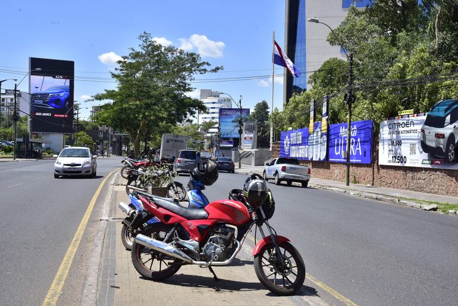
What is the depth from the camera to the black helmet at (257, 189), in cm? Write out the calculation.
Edges: (257, 176), (257, 206)
Real size parallel to the image plane: about 34.4 cm
Size in pixels = 206 - 176 = 30 px
Focal length: about 470 px
Depth = focal length * real size / size in pixels = 470 * 34.4 / 30 = 538.9 cm
